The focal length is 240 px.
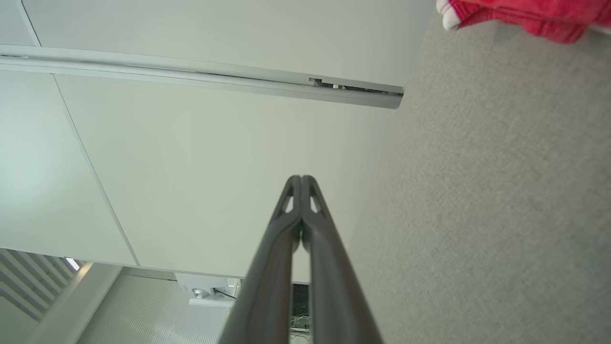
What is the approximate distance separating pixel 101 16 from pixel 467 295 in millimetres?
895

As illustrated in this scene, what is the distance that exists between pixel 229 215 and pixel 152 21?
2.275 feet

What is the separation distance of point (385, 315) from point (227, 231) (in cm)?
84.4

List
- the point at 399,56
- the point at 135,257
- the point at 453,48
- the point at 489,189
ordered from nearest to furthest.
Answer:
the point at 489,189 → the point at 453,48 → the point at 399,56 → the point at 135,257

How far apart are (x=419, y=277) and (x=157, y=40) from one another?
764 millimetres

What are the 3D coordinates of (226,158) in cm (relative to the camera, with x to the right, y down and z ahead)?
(-26.8, -3.4, 80.6)

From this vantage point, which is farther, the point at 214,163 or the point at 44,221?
the point at 44,221

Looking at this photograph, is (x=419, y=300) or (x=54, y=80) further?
(x=54, y=80)

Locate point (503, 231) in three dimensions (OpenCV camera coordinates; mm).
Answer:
(138, 43, 156)

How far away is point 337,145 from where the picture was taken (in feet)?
2.505

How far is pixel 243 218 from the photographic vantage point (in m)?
0.975

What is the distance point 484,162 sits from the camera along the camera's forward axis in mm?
179

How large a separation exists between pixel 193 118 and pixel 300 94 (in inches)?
13.42

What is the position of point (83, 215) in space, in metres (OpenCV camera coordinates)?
(-0.967, 0.205, 0.986)

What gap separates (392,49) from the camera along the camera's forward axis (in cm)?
59.8

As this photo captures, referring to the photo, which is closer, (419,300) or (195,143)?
(419,300)

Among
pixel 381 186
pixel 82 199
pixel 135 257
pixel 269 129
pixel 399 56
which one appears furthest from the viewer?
pixel 135 257

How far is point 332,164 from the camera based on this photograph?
0.807 meters

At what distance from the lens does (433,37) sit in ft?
0.954

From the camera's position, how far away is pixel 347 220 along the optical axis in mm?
976

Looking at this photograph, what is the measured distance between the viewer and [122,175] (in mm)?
861

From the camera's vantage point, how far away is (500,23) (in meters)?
0.177

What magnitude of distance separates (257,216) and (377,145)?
1.813ft
